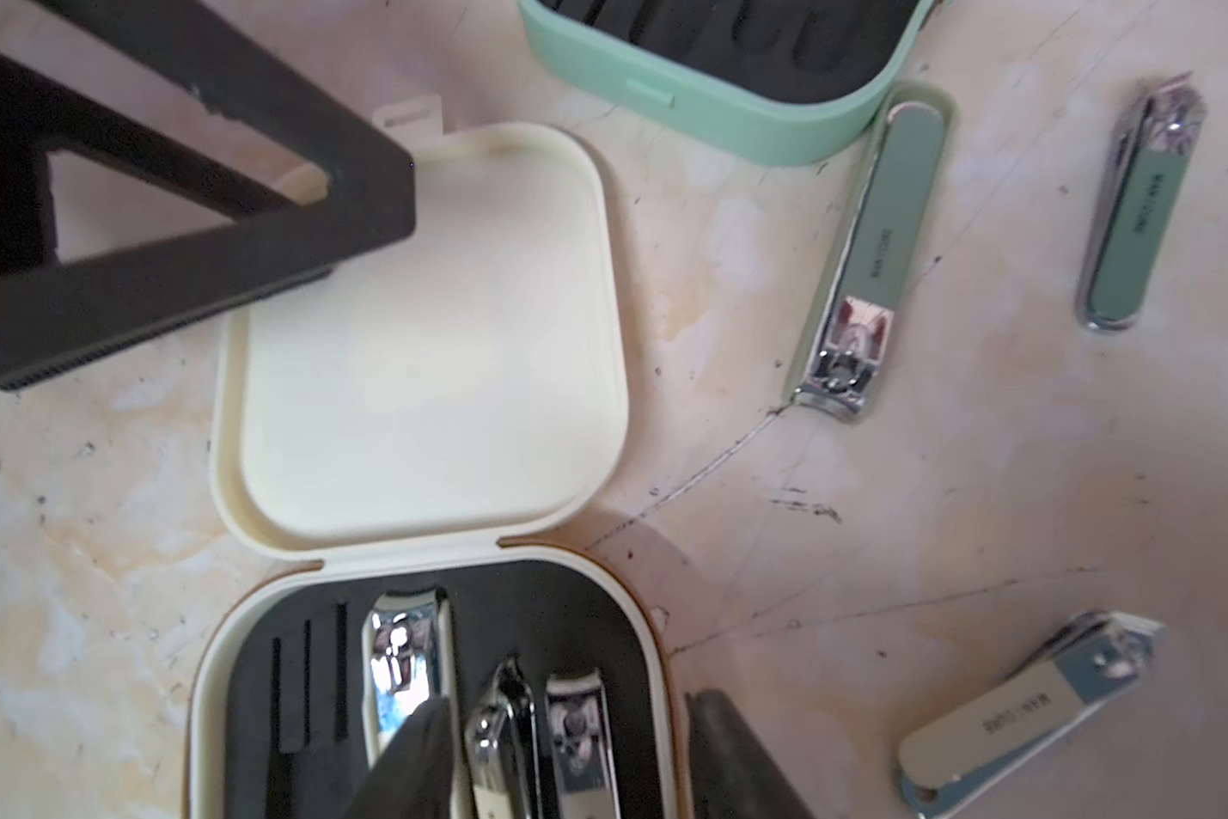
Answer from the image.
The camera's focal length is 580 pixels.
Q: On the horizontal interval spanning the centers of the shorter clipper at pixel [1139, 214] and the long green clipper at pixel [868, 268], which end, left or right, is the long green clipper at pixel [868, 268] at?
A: left
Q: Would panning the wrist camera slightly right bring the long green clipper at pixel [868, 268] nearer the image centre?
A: yes
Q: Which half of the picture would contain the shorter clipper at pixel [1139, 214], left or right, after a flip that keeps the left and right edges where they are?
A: right
